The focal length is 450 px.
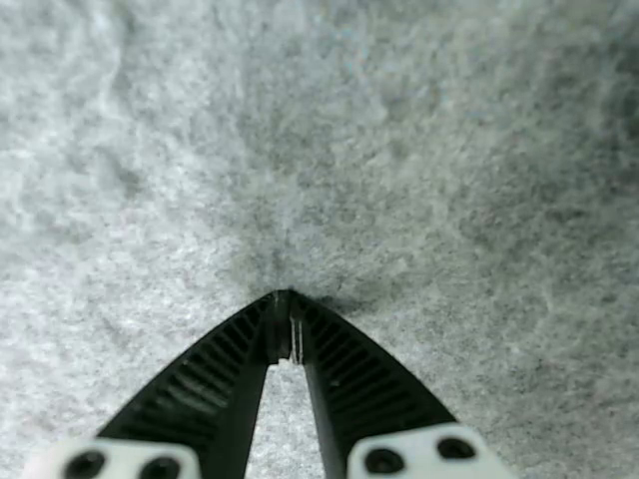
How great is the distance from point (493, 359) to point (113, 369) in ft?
0.427

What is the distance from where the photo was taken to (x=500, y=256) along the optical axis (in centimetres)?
13.2

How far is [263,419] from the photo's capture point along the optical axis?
0.168 m

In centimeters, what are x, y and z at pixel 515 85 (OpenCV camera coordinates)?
(4.8, -3.4, 10.6)

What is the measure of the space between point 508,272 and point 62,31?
0.430ft

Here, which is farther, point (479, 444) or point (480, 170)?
point (480, 170)

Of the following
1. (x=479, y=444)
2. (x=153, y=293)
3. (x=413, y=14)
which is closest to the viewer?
(x=479, y=444)

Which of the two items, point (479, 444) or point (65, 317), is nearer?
point (479, 444)

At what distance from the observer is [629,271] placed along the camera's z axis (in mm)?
135

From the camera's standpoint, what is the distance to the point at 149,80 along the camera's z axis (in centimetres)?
10.5

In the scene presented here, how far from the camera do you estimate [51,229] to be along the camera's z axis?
12.7cm

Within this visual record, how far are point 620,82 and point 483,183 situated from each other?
1.47 inches

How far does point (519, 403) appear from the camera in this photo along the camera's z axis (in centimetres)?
16.4

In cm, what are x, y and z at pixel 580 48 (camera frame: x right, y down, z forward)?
(6.1, -4.1, 10.2)

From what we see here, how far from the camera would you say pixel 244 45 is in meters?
0.101

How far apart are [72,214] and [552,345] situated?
15.2 centimetres

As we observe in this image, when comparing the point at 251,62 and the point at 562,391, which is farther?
the point at 562,391

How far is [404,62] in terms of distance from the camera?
10.3 centimetres

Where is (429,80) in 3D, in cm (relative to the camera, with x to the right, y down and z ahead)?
(2.8, -3.5, 10.6)

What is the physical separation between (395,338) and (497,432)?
6.4cm

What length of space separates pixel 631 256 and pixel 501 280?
37mm

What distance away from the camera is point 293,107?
10.9 cm

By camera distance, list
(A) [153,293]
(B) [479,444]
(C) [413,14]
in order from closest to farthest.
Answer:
(B) [479,444]
(C) [413,14]
(A) [153,293]
